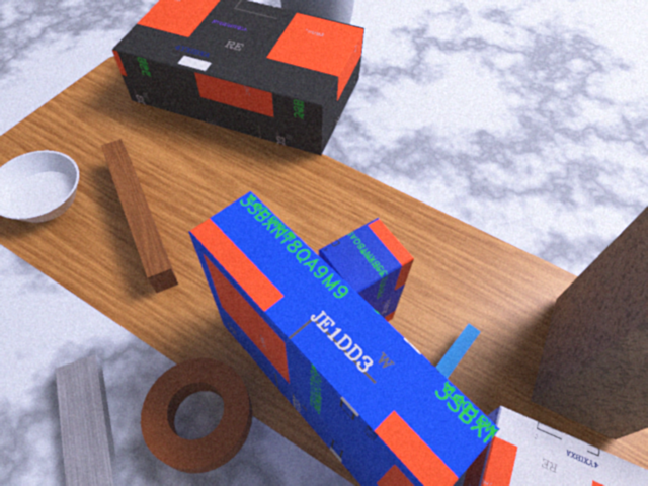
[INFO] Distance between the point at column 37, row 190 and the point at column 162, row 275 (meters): 0.141m
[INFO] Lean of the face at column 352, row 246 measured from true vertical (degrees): 90°
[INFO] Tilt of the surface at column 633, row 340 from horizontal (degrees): 90°
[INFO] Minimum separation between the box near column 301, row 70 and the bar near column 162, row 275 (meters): 0.060m
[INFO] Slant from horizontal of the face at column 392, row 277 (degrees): 89°
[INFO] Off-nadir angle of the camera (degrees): 33°
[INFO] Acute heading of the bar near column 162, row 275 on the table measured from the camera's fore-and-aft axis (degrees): 29°
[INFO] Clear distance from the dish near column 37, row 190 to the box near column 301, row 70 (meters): 0.087m
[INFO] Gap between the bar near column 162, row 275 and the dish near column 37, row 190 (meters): 0.021m
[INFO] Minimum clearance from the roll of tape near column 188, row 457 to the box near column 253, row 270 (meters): 0.015m
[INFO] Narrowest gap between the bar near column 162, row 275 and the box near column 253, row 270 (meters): 0.046m
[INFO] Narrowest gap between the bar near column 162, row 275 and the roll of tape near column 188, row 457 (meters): 0.062m
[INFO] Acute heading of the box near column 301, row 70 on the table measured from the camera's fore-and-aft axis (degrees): 72°
